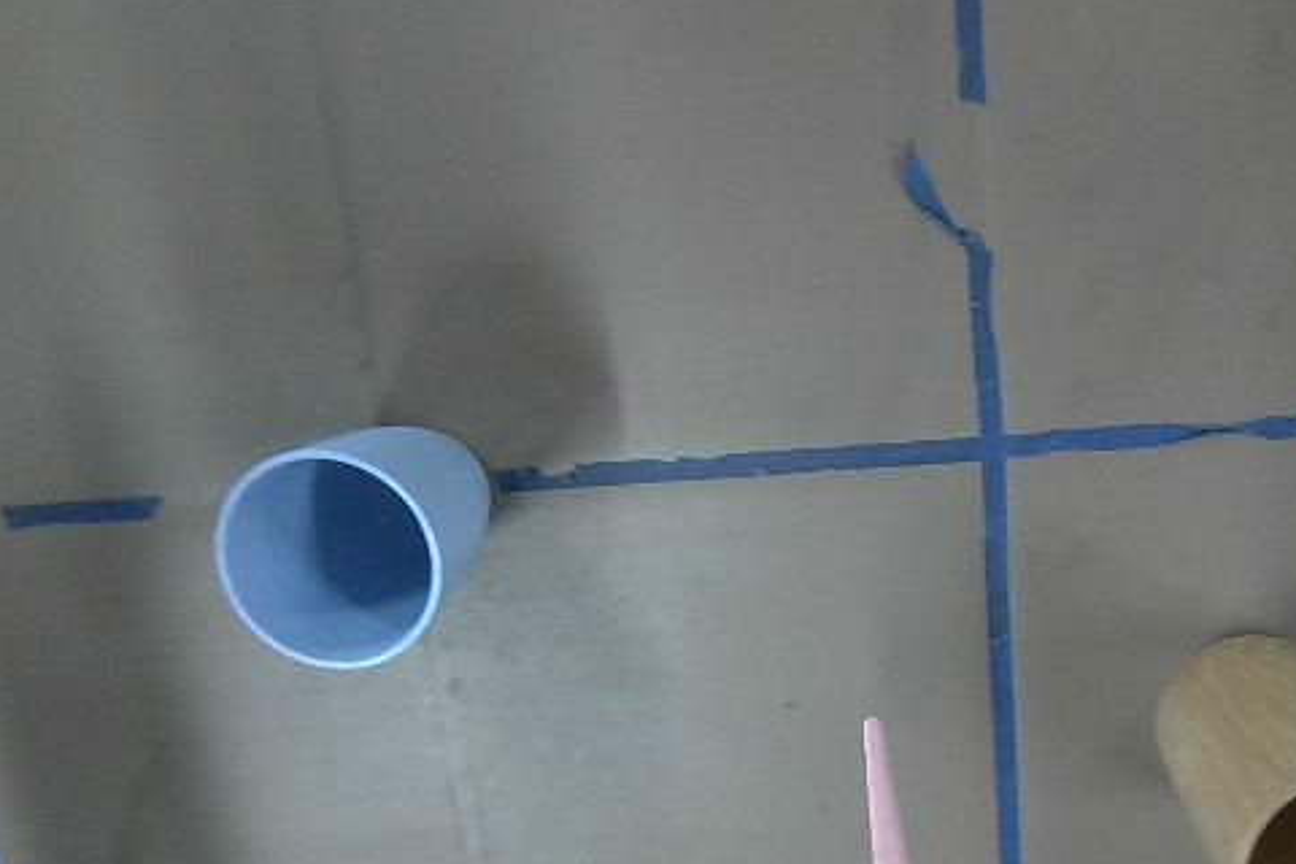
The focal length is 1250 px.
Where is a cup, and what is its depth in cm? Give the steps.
Position in the image: (346, 535)
Endpoints: (269, 644), (420, 427)
Size in the image = √((420 - 269)² + (644 - 427)²) = 264 px
Real size ≈ 9.9 cm
Distance from the camera = focal length · real size / size in the image = 1250 · 9.9 / 264 = 46.9 cm
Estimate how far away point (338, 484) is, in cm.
50.5
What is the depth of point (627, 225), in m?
0.50
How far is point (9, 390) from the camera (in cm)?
52.9
